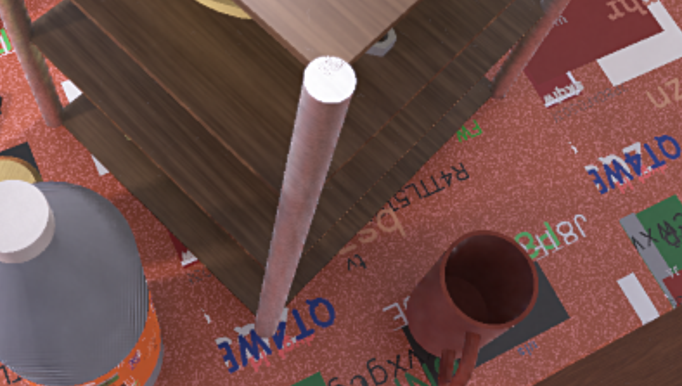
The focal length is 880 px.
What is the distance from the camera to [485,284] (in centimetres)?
66.6

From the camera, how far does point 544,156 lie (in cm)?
73.6

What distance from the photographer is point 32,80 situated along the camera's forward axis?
61.2 centimetres

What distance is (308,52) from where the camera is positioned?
0.288 metres

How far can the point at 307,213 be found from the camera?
390 mm

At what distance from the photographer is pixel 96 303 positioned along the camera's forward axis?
0.400 metres

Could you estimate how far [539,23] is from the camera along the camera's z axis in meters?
0.635

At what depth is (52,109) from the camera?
0.660 metres
